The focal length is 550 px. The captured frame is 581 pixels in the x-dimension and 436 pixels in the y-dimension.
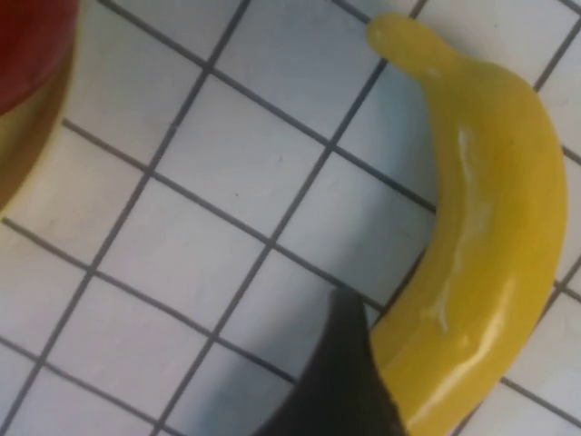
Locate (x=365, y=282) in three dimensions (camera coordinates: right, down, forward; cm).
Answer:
(3.0, 2.0, 21.3)

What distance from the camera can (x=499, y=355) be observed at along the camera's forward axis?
6.86 inches

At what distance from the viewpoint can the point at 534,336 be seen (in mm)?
219

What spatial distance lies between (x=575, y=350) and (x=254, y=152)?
0.487ft

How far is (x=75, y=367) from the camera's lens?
0.705 ft

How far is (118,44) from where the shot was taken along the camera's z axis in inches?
7.82

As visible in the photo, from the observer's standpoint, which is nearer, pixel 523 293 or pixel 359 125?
pixel 523 293

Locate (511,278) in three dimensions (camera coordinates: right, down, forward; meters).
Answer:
(0.069, 0.015, 0.171)

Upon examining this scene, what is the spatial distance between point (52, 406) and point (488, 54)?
0.701 feet

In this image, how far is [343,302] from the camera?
107mm

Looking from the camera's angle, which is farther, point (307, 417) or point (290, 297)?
point (290, 297)

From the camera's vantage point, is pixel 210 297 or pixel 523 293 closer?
pixel 523 293

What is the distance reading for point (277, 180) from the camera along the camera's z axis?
0.676 ft

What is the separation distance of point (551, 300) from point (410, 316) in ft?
0.23

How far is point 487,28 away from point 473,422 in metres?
0.15

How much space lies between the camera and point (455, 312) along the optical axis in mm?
176

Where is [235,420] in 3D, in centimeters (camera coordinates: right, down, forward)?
(-2.1, 7.5, 21.9)

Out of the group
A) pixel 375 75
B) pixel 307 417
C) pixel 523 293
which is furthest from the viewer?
pixel 375 75

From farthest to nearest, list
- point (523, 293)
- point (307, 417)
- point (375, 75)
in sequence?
point (375, 75), point (523, 293), point (307, 417)

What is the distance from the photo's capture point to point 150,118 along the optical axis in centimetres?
20.2

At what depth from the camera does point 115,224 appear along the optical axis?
0.21 metres

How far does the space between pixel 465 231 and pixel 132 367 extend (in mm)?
134

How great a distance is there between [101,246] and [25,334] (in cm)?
4.6
